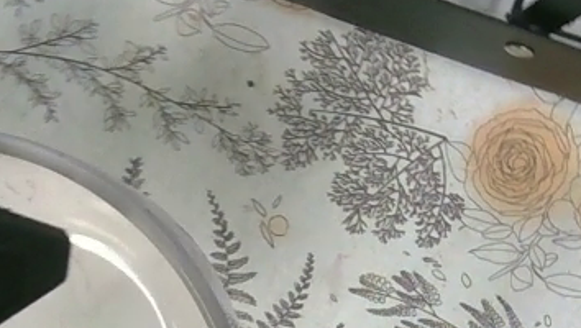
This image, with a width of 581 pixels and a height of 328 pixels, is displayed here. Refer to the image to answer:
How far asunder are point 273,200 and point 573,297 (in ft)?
0.383

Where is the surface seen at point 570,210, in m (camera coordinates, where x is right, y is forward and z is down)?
(0.101, 0.265, 0.018)

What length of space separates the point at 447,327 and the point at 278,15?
5.05 inches

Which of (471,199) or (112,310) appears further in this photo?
(471,199)

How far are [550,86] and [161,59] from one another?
13.2 cm

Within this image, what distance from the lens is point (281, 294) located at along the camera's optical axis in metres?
0.256

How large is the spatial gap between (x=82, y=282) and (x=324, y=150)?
12.0 centimetres

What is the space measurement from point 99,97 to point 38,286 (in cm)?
14.6

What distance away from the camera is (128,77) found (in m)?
0.255

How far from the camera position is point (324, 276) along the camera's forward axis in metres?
0.258

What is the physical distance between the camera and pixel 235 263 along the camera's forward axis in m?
0.256

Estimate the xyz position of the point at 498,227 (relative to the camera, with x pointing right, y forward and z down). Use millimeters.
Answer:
(75, 263, 24)

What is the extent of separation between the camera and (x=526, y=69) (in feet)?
0.750

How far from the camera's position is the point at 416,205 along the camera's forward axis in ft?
0.855

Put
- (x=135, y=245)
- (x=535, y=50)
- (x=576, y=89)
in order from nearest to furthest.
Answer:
1. (x=135, y=245)
2. (x=535, y=50)
3. (x=576, y=89)

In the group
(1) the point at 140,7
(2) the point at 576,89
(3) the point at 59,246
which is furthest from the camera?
(1) the point at 140,7

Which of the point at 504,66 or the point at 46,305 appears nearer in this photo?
the point at 46,305

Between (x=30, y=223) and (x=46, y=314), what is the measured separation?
61 mm

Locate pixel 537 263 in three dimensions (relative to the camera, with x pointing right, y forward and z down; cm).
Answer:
(9.0, 26.3, 3.7)

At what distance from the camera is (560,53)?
0.201 meters

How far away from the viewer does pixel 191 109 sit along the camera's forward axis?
25.6 centimetres

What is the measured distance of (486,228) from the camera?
0.860 ft

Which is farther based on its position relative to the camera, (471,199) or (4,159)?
(471,199)
